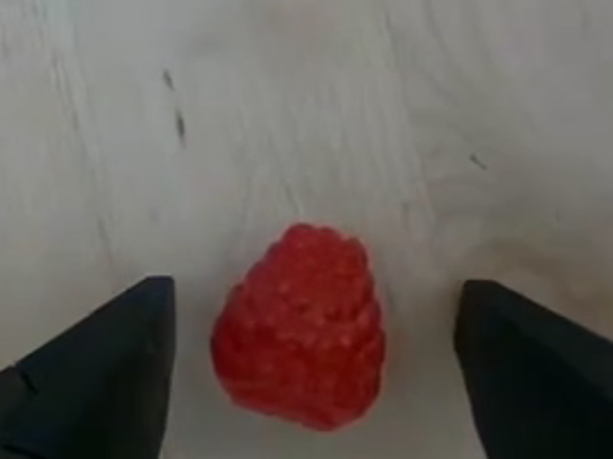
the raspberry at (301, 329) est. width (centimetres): 2.2
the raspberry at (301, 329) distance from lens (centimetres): 9.3
